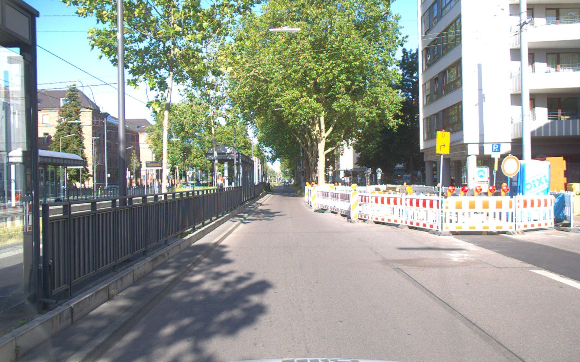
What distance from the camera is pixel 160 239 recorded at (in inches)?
343

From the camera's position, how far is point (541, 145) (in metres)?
31.5

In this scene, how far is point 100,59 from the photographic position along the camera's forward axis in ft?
35.3

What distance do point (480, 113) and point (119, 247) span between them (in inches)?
1140

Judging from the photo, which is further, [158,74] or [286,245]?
[158,74]

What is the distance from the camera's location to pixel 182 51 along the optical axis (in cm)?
1015

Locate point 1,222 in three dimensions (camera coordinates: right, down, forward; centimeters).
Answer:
(-237, 35, 395)

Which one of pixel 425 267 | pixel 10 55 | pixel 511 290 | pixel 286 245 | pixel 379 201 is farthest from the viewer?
pixel 379 201

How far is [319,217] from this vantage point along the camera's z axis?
21207mm

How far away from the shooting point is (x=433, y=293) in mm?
6879

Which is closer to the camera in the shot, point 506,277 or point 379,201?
point 506,277

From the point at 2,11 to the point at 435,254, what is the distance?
8.92 metres

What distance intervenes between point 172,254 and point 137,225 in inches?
63.4

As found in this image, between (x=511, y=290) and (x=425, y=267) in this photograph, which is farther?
(x=425, y=267)

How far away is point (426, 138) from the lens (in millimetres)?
40904

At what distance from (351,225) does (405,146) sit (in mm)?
45584

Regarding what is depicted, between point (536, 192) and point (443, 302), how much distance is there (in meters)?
14.4

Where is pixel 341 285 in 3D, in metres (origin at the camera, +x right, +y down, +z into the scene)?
(0.70, 1.54, 7.31)

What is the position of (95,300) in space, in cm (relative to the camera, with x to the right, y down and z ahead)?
(-217, 128, 532)

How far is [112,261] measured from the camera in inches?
249

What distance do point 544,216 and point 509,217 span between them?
49.5 inches

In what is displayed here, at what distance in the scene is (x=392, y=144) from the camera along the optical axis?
59.0 m

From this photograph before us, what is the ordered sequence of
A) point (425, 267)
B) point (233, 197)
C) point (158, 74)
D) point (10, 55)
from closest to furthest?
point (10, 55)
point (425, 267)
point (158, 74)
point (233, 197)
